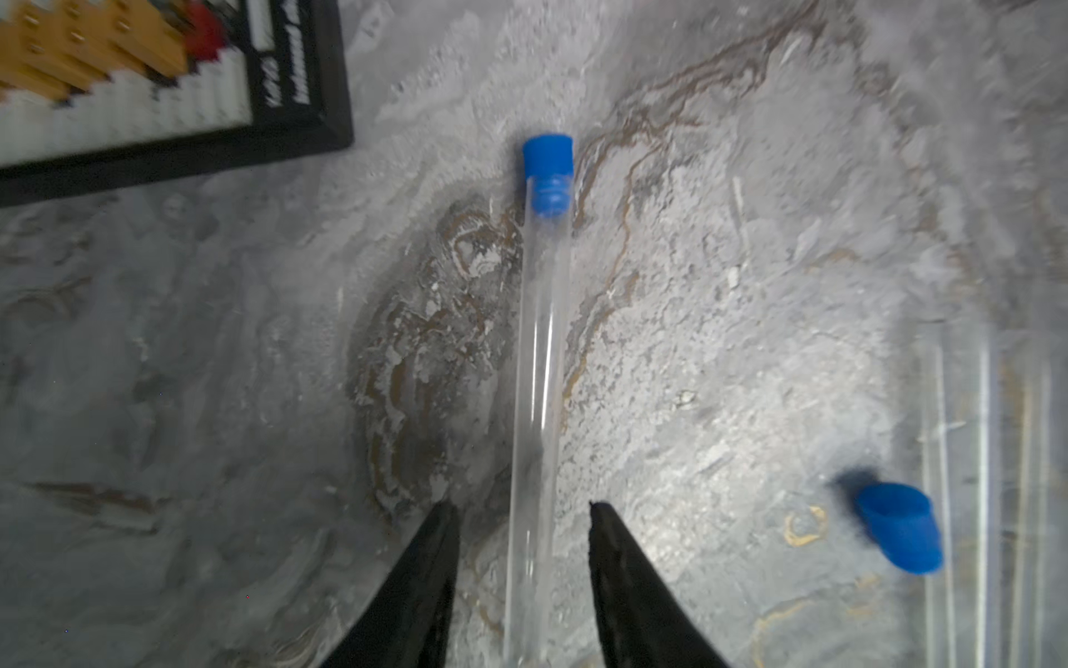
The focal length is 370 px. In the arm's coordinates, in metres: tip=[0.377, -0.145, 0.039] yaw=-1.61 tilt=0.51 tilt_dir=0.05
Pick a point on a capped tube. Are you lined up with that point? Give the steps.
Capped tube: at (538, 376)
Spot straight below the gripper: (532, 481)
Gap right in the image ≈ 0.003 m
Gap up in the image ≈ 0.033 m
Image right, in the arm's axes = (cos(yaw), sin(yaw)) = (cos(-1.61), sin(-1.61)) = (-0.039, -0.999)
Image up, in the arm's axes = (-sin(yaw), cos(yaw)) = (0.999, -0.039)
Move = gap right * image right + gap up * image up = 0.003 * (-0.039, -0.999) + 0.033 * (0.999, -0.039) = (0.033, -0.004) m
New position = tip + move = (0.377, -0.145) + (0.033, -0.004) = (0.410, -0.149) m
Distance to move = sqrt(0.033^2 + (-0.004)^2) = 0.033 m
Lined up (within 0.02 m)? 0.033 >= 0.02, so no
